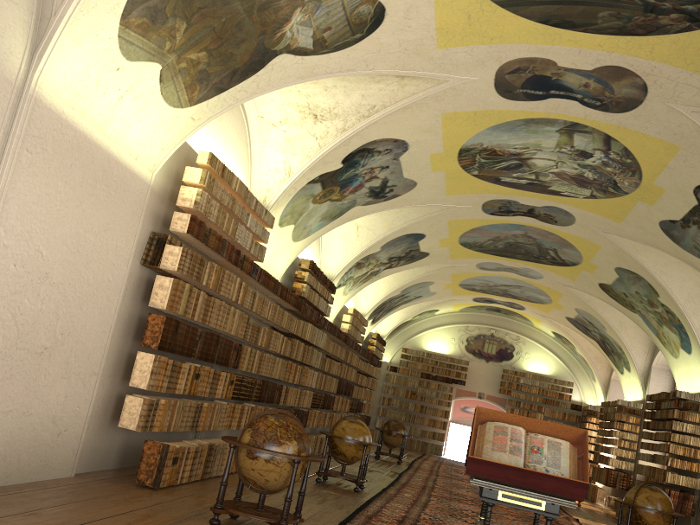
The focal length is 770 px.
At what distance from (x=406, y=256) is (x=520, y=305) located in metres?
11.5

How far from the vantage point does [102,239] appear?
9.60 m

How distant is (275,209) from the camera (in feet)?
50.6

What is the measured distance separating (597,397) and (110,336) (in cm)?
3198

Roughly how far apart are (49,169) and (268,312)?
7971 millimetres

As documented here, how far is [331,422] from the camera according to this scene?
26076 millimetres

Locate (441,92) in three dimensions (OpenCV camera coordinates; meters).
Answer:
(1.59, -2.95, 13.34)

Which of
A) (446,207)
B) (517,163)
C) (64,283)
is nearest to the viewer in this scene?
(64,283)

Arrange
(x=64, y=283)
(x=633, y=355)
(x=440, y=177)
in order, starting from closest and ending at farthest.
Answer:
1. (x=64, y=283)
2. (x=440, y=177)
3. (x=633, y=355)

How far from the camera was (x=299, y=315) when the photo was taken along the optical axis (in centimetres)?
1958

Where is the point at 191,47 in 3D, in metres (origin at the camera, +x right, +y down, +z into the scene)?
(-1.96, -2.67, 9.43)

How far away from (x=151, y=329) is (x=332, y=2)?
16.7 ft

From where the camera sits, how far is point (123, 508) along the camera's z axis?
8.71 metres

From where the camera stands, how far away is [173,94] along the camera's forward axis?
9.93m

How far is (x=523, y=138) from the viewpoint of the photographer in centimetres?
1537

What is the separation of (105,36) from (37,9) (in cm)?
77

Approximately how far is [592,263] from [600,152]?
8.51 m

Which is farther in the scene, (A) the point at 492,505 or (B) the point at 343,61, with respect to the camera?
(B) the point at 343,61

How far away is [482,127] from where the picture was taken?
15.0 m

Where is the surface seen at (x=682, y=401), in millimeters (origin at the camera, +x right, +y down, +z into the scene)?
(8781, 3680, 20558)

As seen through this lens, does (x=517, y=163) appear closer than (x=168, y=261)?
No

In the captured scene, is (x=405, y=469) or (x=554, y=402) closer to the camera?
(x=405, y=469)

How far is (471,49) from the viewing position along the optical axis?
1184cm
